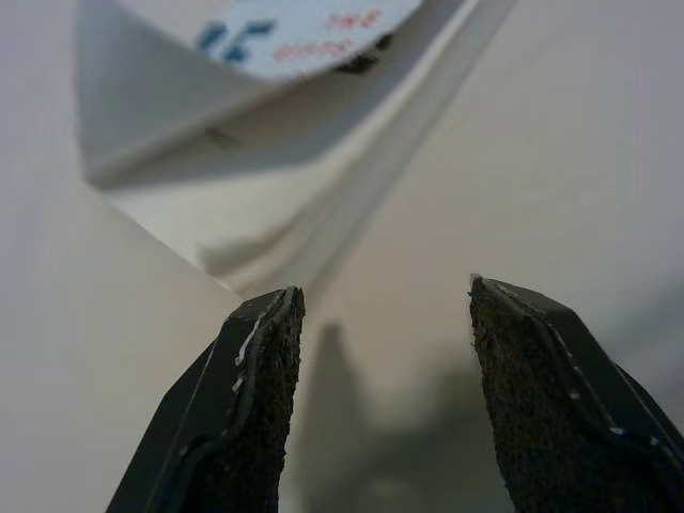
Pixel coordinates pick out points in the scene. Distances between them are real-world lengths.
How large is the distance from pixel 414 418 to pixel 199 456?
6.5 centimetres

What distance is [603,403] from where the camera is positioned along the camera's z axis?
0.06m

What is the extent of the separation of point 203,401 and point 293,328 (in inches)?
1.94

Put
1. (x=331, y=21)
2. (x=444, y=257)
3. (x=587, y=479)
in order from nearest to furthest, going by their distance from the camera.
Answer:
(x=587, y=479) → (x=444, y=257) → (x=331, y=21)

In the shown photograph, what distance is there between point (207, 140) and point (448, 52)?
98 mm

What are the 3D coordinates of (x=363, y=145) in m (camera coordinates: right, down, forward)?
(0.007, -0.037, 0.149)

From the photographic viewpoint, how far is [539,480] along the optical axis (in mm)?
72

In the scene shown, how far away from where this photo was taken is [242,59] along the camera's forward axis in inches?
7.50

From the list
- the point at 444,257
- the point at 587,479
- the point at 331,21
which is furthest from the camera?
the point at 331,21

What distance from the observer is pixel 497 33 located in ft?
0.49

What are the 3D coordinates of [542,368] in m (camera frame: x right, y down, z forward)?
(0.032, 0.018, 0.070)

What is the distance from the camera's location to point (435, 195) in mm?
133

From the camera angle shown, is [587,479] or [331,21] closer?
[587,479]

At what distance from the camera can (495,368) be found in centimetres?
9.2

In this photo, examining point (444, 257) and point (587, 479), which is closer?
point (587, 479)

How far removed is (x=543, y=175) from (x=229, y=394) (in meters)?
0.10

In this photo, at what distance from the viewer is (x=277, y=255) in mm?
143

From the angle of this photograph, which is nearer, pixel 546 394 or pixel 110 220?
pixel 546 394

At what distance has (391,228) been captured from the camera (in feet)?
0.44

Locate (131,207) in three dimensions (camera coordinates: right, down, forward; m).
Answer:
(-0.086, -0.020, 0.179)

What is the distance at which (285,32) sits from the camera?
0.597ft

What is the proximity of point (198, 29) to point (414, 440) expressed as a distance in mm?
214

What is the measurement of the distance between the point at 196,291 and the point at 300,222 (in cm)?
4.2
